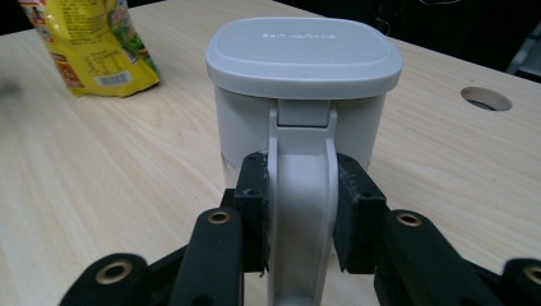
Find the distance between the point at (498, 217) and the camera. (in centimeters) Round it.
Around 19 centimeters.
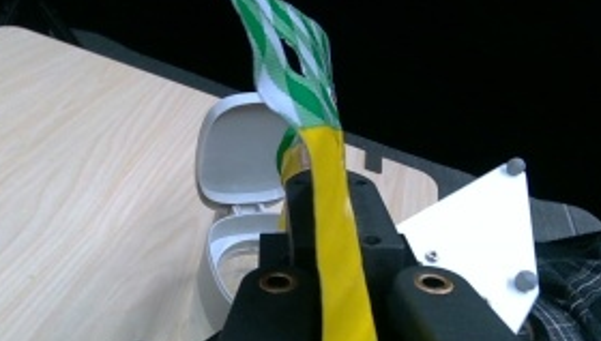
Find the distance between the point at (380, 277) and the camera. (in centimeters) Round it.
Around 8 centimeters.
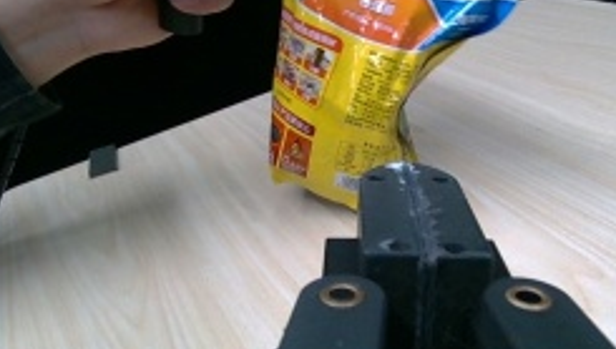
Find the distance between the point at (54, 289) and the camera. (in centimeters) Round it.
Around 32 centimeters.
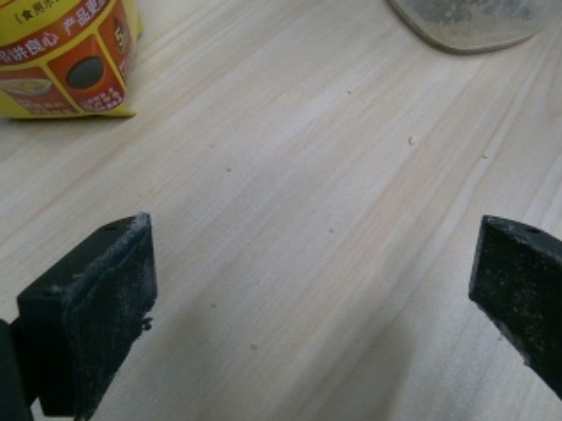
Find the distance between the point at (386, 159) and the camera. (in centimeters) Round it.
Around 15 centimeters.
